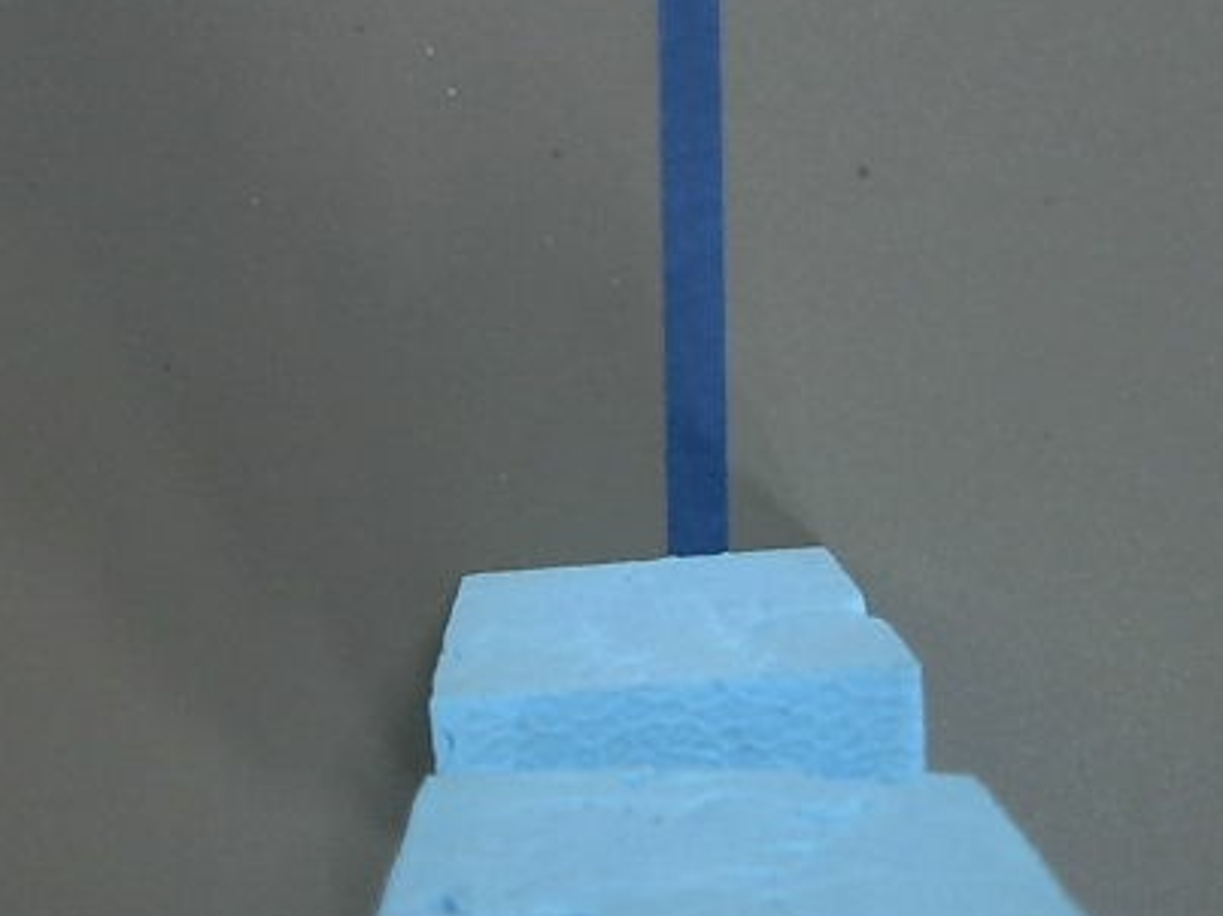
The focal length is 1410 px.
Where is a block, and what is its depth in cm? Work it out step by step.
Location: (751, 659)
Edges: (442, 658), (918, 665)
Span in the image = sqrt((918 - 442)^2 + (665 - 658)^2) = 476 px
True span ≈ 6.0 cm
Depth = focal length * true span / span in the image = 1410 * 6.0 / 476 = 17.8 cm
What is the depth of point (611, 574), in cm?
21.7
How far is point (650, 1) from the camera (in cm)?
22.2
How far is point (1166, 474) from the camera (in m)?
0.230
